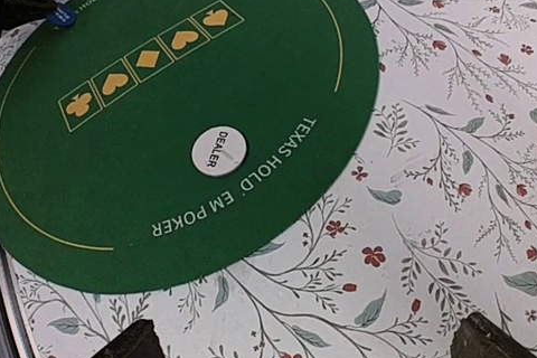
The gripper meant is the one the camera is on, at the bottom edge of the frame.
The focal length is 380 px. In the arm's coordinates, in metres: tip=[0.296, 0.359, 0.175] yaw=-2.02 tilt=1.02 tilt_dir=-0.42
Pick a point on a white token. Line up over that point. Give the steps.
White token: at (219, 149)
Going straight down, the gripper lands at: (320, 356)
Gap right in the picture ≈ -0.078 m
Gap up in the picture ≈ 0.164 m
Picture right, in the arm's axes = (cos(yaw), sin(yaw)) = (cos(-2.02), sin(-2.02)) = (-0.434, -0.901)
Picture up, in the arm's axes = (-sin(yaw), cos(yaw)) = (0.901, -0.434)
Move = gap right * picture right + gap up * picture up = -0.078 * (-0.434, -0.901) + 0.164 * (0.901, -0.434) = (0.182, -0.001) m
Target = tip + move = (0.296, 0.359) + (0.182, -0.001) = (0.478, 0.358) m
Length of the move = sqrt(0.182^2 + (-0.001)^2) = 0.182 m
Already lined up (within 0.02 m)? 0.182 >= 0.02, so no
